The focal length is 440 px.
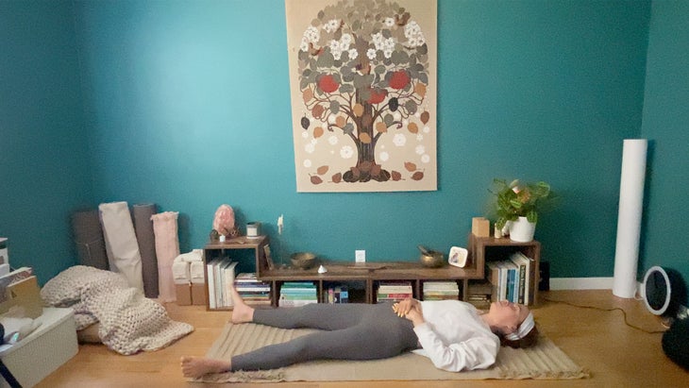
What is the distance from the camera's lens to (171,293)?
3.28 metres

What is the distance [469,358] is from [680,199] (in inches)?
70.4

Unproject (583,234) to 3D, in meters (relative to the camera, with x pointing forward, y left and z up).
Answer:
(3.31, -1.81, -0.31)

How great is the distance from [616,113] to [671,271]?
44.9 inches

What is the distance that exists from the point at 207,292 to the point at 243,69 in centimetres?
162

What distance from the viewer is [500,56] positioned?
3.12m

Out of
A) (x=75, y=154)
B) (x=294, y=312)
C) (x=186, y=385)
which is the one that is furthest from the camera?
(x=75, y=154)

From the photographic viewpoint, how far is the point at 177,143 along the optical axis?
3.29 m

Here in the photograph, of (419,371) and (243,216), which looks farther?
(243,216)

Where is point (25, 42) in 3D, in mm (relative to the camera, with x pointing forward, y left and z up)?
(2773, 2014, 955)

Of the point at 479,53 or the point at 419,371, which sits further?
the point at 479,53

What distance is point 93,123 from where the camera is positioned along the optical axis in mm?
3312

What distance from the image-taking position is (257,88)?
10.5ft

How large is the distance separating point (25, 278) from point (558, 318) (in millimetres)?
3194

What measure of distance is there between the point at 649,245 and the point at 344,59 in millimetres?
2543

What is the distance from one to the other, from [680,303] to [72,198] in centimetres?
413

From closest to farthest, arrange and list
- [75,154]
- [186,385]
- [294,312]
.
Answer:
1. [186,385]
2. [294,312]
3. [75,154]

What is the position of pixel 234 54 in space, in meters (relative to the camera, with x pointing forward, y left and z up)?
(3.17, 0.79, 1.01)

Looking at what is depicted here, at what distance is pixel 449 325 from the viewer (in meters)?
2.37

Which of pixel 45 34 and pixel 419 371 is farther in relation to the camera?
pixel 45 34

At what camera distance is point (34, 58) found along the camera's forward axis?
112 inches

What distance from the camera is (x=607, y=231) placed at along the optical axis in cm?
331

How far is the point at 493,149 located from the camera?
3.21 meters
